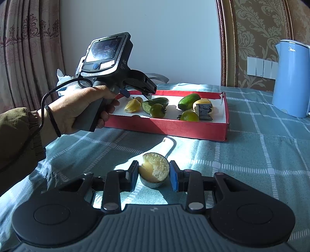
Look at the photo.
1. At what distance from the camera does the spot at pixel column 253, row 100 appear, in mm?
I'd estimate 388 mm.
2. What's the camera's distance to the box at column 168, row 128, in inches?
9.9 in from the camera.
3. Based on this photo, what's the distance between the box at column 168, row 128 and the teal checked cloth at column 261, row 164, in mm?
About 169 mm.
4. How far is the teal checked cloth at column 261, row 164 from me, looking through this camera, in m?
Its depth is about 0.169 m.
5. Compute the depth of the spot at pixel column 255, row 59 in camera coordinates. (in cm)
About 48.8 cm.
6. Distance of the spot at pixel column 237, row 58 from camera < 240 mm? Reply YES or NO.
NO
